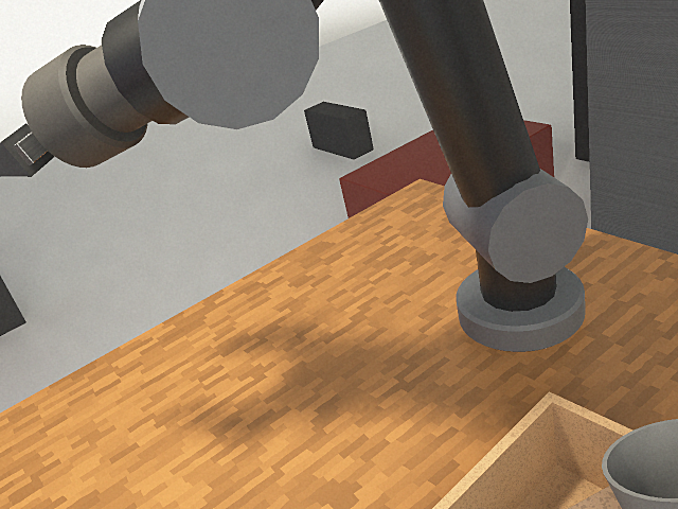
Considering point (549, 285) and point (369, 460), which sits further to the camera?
point (549, 285)

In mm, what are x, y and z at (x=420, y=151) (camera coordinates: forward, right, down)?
(2397, 293, -373)

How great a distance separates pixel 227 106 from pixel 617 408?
0.450 metres

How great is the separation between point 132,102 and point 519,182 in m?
0.364

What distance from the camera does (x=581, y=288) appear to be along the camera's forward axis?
28.31 inches

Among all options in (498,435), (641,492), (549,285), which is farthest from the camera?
(549,285)

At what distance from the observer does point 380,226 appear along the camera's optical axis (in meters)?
1.011

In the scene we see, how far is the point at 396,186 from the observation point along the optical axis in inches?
86.07

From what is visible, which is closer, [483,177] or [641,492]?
[641,492]

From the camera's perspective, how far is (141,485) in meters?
0.657

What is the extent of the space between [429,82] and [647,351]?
349mm

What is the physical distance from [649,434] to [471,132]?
0.295 metres

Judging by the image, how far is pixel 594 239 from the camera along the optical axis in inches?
33.79

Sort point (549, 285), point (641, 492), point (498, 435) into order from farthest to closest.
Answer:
point (549, 285), point (498, 435), point (641, 492)

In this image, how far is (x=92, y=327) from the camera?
2348mm

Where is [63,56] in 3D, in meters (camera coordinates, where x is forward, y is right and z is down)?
(0.466, -0.194, -0.139)

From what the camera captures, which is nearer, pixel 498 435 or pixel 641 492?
pixel 641 492

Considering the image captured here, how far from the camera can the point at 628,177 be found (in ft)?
6.122

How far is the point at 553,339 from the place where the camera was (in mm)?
693

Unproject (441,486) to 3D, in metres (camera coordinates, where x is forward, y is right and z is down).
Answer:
(0.580, 0.089, 0.202)

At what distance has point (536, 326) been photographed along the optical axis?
26.92 inches

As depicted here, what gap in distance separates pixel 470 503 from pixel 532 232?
269mm

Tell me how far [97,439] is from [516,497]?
0.451 meters
